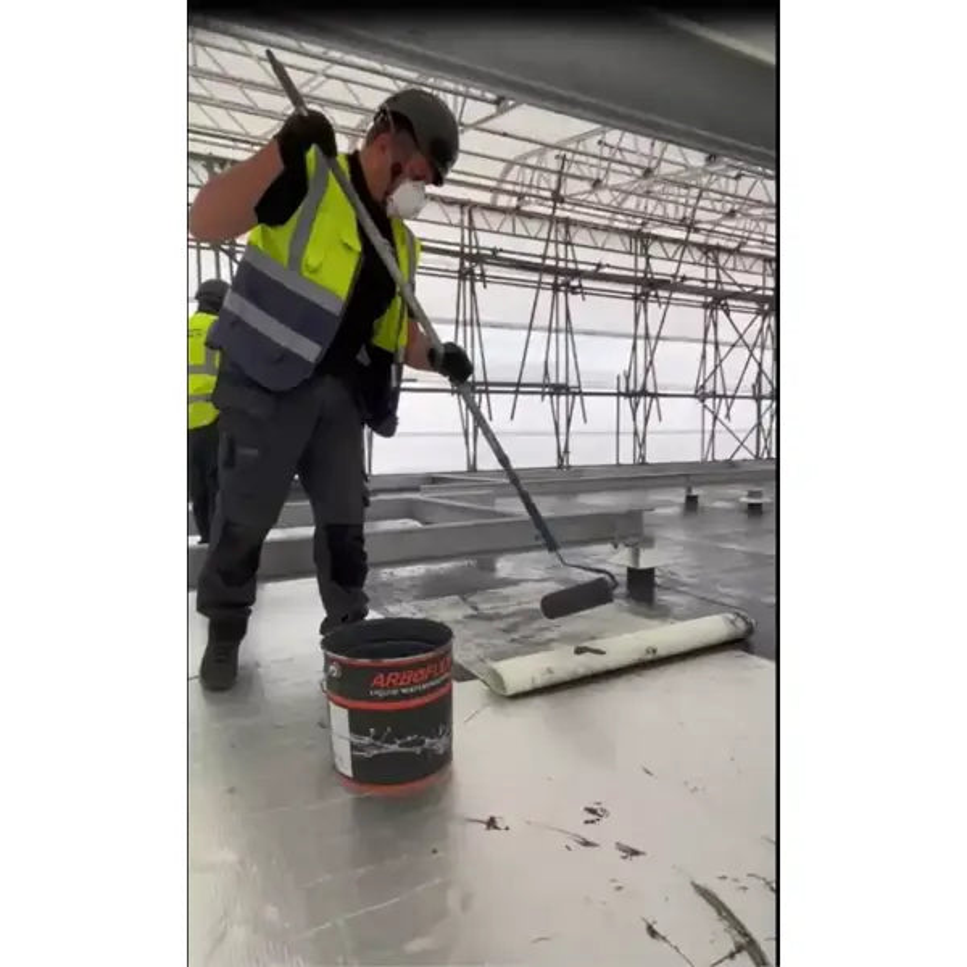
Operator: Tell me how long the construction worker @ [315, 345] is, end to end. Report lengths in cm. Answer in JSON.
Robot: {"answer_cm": 167}
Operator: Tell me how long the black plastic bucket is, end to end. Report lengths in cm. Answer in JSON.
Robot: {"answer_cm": 40}
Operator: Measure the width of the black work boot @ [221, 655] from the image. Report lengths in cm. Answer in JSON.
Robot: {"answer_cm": 9}
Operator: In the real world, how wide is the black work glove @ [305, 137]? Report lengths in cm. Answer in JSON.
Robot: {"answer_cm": 14}
